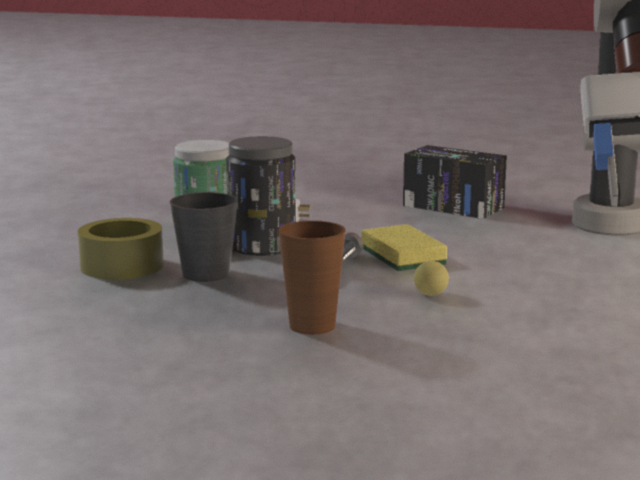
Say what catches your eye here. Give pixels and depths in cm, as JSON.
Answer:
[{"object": "box", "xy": [454, 181], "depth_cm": 161.1}, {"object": "cup", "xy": [204, 234], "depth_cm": 131.7}]

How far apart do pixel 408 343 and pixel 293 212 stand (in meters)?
0.346

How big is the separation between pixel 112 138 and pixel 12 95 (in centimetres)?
58.0

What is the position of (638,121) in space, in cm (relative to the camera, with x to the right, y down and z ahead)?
(32.0, -11.9, 113.5)

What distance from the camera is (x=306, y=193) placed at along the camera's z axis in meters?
1.741

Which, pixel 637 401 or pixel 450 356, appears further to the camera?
pixel 450 356

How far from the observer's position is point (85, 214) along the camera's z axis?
1.628 meters

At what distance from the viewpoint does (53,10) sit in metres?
4.446

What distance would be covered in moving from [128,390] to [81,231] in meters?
0.378

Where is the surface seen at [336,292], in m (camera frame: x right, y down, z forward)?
(0.017, 0.055, 1.178)

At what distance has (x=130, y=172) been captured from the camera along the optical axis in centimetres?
187.6

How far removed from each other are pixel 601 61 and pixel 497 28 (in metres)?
2.474

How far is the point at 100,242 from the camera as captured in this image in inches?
52.73

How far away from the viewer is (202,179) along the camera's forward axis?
1591mm

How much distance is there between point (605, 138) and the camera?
113.0cm

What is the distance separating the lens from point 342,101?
2524 millimetres

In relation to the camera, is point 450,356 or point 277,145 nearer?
point 450,356

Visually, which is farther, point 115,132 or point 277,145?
point 115,132
